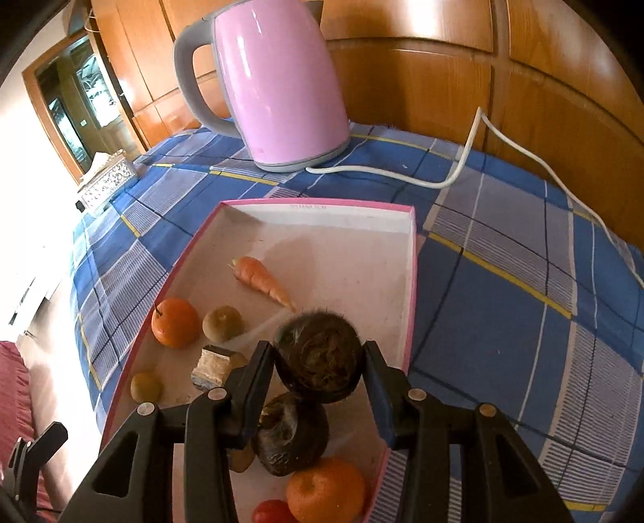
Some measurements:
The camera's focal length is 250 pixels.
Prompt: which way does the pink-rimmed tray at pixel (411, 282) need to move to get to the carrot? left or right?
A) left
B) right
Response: A)

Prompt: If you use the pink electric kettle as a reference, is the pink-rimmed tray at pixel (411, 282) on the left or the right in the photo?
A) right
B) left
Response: A)

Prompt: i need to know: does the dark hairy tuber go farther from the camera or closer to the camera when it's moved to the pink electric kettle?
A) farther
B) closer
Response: A)

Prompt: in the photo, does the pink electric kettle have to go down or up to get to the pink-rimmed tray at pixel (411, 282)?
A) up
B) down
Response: B)

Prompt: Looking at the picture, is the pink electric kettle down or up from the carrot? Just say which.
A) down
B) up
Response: B)

